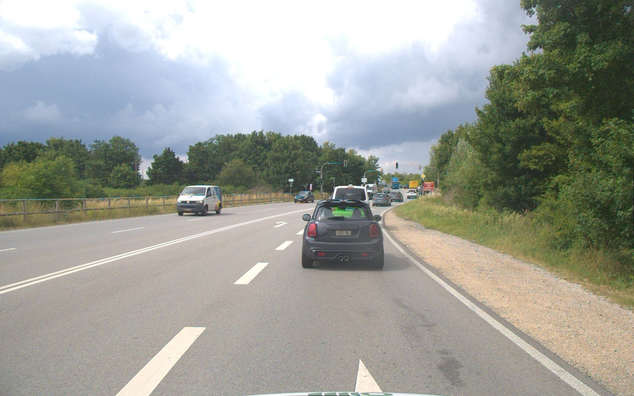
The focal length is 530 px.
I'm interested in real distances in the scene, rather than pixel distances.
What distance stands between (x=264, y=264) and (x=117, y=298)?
14.4 feet

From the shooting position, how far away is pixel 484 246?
19179 mm

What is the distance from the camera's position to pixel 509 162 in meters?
28.7

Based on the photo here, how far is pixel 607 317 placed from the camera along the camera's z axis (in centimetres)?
760

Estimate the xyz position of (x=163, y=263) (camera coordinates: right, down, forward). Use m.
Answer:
(-3.52, 1.45, 11.85)

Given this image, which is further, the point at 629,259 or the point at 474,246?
the point at 474,246

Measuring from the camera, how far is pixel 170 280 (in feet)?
30.8

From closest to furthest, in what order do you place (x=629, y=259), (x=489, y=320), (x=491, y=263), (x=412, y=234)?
(x=489, y=320)
(x=629, y=259)
(x=491, y=263)
(x=412, y=234)

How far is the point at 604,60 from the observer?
35.6ft

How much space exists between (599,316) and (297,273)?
5.27 m

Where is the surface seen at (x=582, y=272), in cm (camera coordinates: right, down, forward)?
(626, 177, 1283)

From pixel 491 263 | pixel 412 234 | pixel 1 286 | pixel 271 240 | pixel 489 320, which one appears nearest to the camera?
pixel 489 320

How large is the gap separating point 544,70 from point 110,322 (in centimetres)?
1048

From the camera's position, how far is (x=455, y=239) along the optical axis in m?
21.8

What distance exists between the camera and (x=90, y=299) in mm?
7664

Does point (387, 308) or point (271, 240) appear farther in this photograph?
point (271, 240)

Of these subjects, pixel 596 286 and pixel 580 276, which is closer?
pixel 596 286

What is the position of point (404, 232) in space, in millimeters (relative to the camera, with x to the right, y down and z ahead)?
(3667, 1612, 23798)

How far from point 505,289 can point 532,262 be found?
557 centimetres

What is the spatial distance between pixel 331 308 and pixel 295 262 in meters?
5.05

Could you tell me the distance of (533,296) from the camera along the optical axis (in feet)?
29.0

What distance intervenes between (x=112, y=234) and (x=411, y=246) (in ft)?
36.4

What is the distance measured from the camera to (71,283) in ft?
29.6
